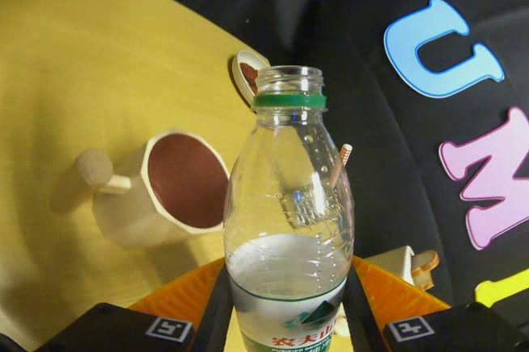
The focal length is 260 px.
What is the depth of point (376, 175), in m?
0.657
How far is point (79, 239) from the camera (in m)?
0.161
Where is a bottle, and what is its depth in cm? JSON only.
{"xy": [289, 200], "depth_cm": 9.9}
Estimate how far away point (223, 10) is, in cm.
84.5
